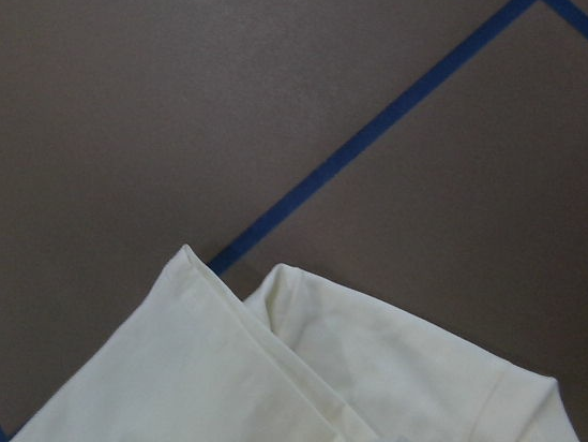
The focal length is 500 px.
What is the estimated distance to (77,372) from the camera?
0.266 m

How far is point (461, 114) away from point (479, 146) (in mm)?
20

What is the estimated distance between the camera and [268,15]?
29.3cm

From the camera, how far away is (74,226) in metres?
0.286

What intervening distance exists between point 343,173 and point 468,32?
104 mm

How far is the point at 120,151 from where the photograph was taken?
0.291 m

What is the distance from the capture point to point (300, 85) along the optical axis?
0.282 meters

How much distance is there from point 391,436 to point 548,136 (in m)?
0.171

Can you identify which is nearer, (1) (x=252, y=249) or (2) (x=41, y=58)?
(1) (x=252, y=249)

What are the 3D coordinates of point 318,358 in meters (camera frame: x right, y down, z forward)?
(0.013, 0.070, 0.252)

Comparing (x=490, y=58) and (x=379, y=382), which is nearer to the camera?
(x=379, y=382)

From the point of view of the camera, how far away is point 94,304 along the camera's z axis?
27.5 centimetres

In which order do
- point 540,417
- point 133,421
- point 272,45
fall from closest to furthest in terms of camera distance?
point 540,417, point 133,421, point 272,45

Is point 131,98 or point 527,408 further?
point 131,98

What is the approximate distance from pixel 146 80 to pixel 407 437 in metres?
0.243

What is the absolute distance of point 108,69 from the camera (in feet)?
0.991

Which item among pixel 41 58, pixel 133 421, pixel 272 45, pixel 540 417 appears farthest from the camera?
pixel 41 58

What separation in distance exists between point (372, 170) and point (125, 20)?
0.179 meters

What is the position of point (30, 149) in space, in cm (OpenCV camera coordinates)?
(-16.0, -4.3, 29.9)

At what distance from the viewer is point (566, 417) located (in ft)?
0.763

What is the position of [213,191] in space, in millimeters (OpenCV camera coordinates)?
(-45, -17, 278)

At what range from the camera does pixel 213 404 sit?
0.836 ft

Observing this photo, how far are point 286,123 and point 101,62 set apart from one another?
0.124 meters
